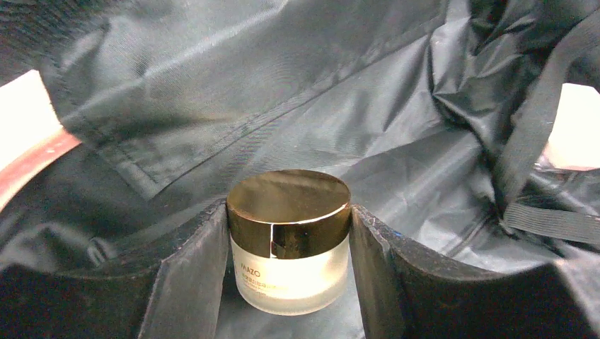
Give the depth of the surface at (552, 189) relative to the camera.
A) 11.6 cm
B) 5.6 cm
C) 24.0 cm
C)
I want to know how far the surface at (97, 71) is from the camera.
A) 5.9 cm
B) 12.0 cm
B)
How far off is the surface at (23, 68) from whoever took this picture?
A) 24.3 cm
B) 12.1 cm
B)
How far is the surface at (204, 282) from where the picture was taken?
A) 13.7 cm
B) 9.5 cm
B)
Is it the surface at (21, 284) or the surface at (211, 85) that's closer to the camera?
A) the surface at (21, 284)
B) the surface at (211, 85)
A)
